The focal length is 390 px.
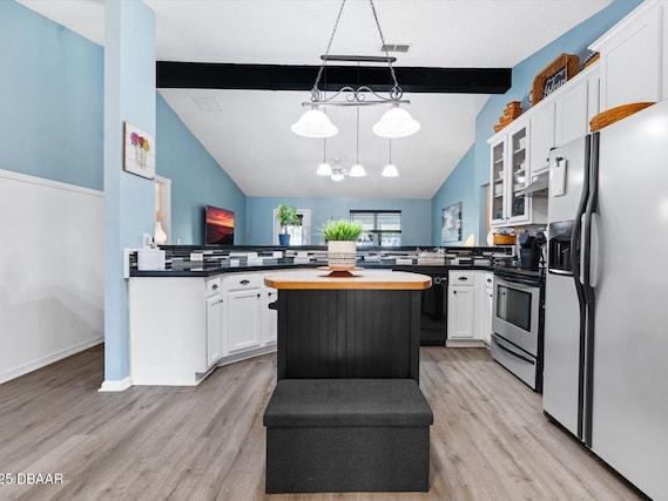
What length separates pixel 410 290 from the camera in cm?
203

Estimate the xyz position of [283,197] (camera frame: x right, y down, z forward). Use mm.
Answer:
(-1247, -1312, 9698)

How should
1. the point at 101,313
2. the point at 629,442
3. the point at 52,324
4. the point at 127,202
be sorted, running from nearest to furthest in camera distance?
the point at 629,442 → the point at 127,202 → the point at 52,324 → the point at 101,313

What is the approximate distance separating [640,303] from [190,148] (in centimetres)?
657

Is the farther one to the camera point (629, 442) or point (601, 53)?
point (601, 53)

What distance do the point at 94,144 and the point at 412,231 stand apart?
7329 mm

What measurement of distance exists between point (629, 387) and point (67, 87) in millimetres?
4949

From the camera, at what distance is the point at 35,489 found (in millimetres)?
1738

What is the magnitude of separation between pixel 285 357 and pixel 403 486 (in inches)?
31.8

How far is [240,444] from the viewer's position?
213 centimetres

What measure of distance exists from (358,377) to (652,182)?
159cm

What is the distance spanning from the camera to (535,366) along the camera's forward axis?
2860 millimetres

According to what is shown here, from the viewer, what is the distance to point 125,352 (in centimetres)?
301

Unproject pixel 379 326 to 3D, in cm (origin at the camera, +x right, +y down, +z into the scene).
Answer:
(24, 40, 204)

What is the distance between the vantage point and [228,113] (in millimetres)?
6315

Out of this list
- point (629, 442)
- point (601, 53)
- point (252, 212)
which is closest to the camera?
point (629, 442)

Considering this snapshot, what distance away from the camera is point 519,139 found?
394cm

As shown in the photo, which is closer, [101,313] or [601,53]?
[601,53]

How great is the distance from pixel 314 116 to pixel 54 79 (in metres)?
2.89

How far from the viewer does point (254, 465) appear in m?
1.91

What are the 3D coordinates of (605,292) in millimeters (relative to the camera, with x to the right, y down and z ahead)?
(1309, 204, 1833)

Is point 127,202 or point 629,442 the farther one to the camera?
point 127,202

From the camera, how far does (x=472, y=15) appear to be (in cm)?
330
